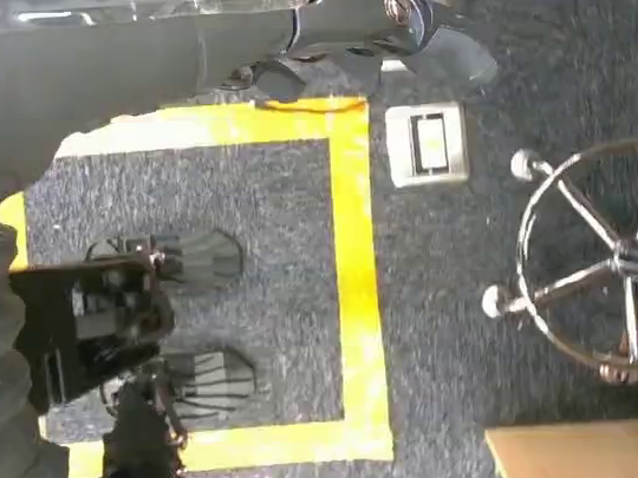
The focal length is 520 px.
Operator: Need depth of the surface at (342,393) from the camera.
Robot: around 789 millimetres
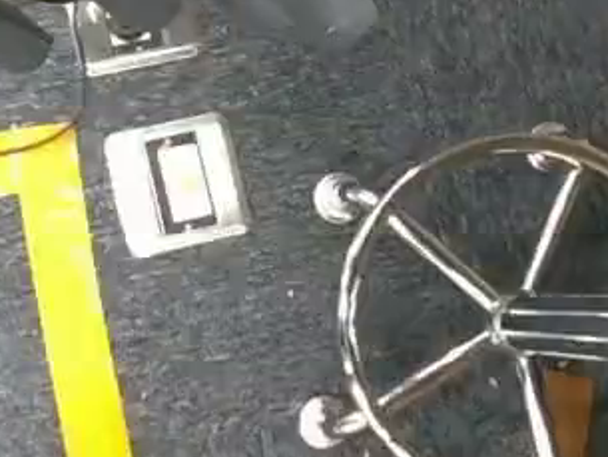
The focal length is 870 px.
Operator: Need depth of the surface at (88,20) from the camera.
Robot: around 798 millimetres
